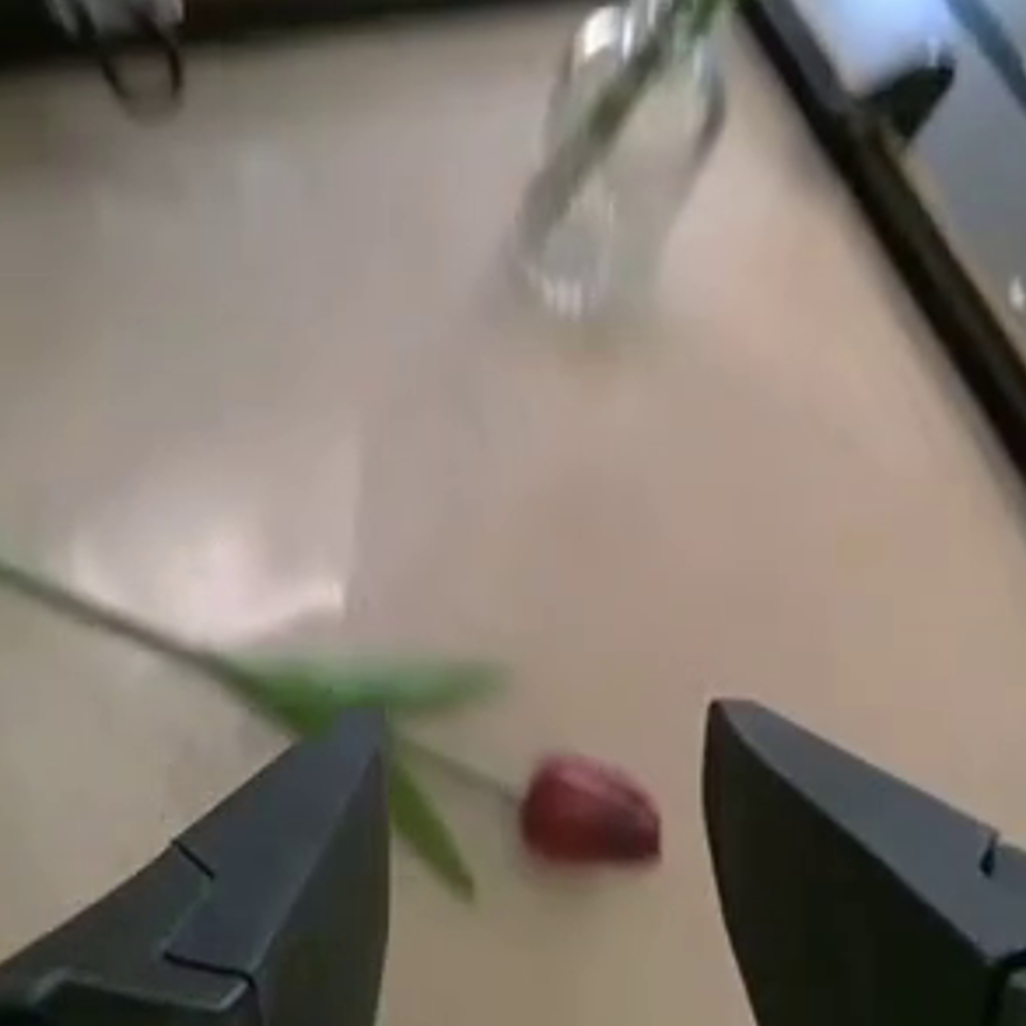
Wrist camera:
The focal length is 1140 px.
The scene depth at the dark maroon tulip at (590, 810) is 366 millimeters.
The true width of the dark maroon tulip at (590, 810) is 42 millimeters.
The camera is separated from the leaf at (418, 821) by 375 millimeters.
